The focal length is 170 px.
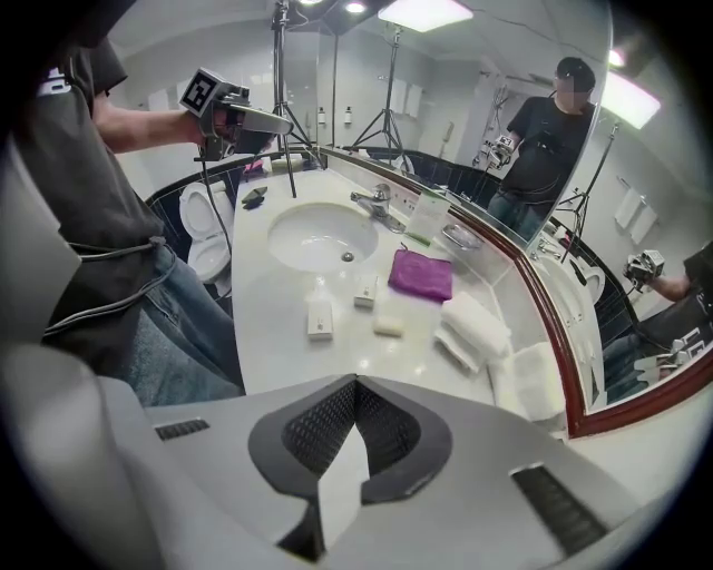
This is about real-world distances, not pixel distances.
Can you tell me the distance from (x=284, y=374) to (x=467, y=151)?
2500 mm

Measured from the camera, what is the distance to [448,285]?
1.214ft

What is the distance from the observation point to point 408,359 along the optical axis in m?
0.276

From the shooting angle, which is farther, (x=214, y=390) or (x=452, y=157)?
(x=452, y=157)

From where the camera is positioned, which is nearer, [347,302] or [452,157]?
[347,302]

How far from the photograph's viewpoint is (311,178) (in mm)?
872

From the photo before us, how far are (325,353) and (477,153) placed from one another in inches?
104.35

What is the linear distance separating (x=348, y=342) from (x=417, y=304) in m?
0.170

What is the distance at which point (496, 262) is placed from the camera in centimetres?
36.8

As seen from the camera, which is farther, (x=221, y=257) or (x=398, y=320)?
(x=221, y=257)

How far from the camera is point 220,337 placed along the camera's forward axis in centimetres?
34.1

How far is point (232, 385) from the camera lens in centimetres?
34.6

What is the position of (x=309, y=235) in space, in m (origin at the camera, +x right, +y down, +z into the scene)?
(-0.205, -0.221, 0.664)

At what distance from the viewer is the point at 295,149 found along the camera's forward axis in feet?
3.639

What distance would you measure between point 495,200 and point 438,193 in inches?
27.12

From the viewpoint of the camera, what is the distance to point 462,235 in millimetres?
402

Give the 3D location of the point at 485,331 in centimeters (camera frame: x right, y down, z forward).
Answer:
(21.4, 7.2, 24.1)

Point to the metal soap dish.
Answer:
[458,236]
